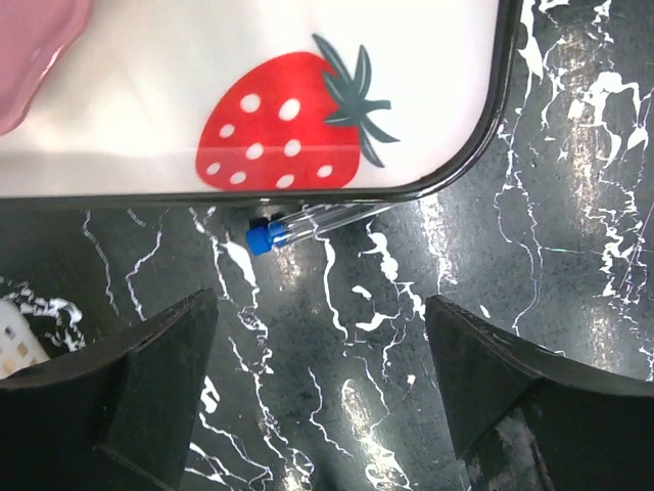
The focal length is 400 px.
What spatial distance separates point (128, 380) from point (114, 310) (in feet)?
0.494

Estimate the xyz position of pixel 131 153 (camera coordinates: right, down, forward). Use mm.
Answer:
(-86, -42, 173)

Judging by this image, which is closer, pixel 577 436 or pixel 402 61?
pixel 577 436

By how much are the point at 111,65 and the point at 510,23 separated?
0.511 ft

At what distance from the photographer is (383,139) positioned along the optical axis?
17.3 centimetres

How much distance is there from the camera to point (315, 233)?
196mm

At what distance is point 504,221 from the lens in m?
0.196

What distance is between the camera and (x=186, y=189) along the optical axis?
0.170 metres

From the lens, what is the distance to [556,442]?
0.220 ft

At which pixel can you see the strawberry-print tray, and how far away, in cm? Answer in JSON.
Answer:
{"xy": [460, 169], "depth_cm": 16.7}

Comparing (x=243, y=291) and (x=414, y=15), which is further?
(x=243, y=291)

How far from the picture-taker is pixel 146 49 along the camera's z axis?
0.517 ft

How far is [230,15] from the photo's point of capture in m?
0.154

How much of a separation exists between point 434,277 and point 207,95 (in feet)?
0.455

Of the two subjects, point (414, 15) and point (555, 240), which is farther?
point (555, 240)

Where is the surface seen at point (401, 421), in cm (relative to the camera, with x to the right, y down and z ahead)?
(4.6, 10.9, 25.1)

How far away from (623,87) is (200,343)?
0.664 feet

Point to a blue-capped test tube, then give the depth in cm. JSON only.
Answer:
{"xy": [307, 225], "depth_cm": 19.5}

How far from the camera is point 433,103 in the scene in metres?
0.164
